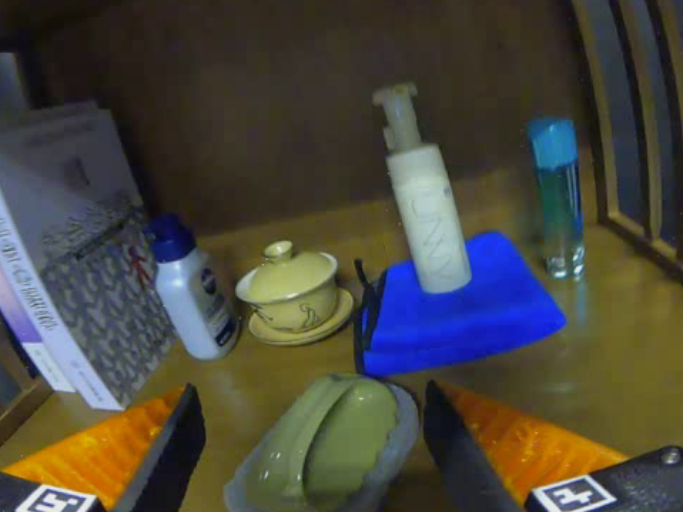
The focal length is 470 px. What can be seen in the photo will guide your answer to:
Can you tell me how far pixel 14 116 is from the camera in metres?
0.253

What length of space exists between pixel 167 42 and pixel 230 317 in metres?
0.293

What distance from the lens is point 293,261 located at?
35.9cm

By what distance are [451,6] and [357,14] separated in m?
0.086

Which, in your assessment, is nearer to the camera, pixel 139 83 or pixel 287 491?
pixel 287 491

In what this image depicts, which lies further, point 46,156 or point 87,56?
point 87,56

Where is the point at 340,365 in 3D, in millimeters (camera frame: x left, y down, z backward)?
(0, 90, -327)

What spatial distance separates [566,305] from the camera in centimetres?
32.2

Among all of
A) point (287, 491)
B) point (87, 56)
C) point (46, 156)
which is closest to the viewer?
point (287, 491)

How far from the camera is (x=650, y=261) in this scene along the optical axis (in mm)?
333

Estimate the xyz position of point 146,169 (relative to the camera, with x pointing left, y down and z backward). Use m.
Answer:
(0.194, -0.096, -0.428)

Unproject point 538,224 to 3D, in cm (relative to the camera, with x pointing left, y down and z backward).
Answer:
(-19.6, -3.0, -43.5)

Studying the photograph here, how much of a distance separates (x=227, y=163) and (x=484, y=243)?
0.834 ft

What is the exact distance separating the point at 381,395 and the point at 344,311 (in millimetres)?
135

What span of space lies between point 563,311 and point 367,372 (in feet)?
0.497

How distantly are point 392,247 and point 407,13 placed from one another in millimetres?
250

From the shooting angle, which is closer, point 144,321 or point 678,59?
point 678,59

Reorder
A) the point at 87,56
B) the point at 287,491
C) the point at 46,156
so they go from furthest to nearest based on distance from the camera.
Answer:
the point at 87,56 > the point at 46,156 > the point at 287,491

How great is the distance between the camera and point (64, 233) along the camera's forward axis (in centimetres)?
29.1

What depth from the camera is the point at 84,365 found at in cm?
29.0

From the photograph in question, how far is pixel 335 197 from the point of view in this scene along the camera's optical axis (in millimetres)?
433

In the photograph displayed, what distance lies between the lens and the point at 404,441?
0.225 metres

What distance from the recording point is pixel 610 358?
0.837ft
